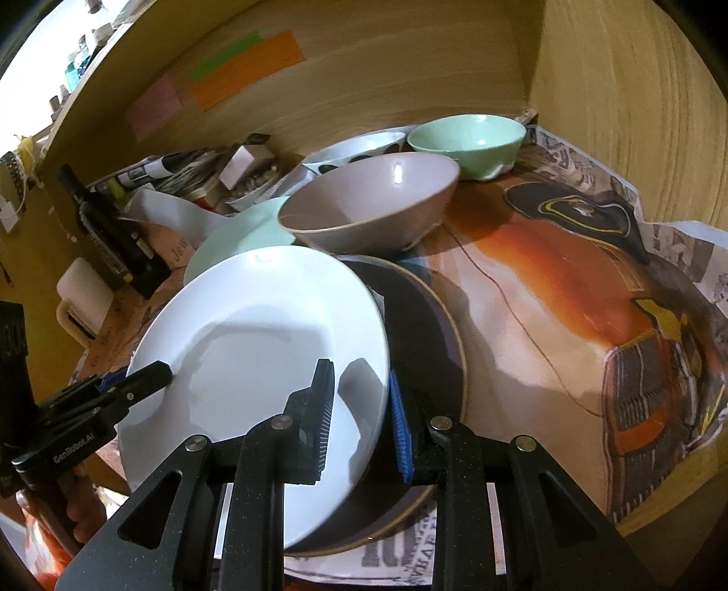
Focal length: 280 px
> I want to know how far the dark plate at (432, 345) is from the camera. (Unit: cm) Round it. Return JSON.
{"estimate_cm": 13}
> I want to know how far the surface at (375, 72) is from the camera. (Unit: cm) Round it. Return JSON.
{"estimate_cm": 31}
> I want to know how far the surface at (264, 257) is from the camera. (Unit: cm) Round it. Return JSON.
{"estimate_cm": 18}
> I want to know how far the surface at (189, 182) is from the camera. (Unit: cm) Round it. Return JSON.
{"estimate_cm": 35}
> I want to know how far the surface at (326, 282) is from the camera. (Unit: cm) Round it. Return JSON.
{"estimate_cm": 16}
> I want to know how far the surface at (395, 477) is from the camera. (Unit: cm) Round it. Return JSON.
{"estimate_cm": 10}
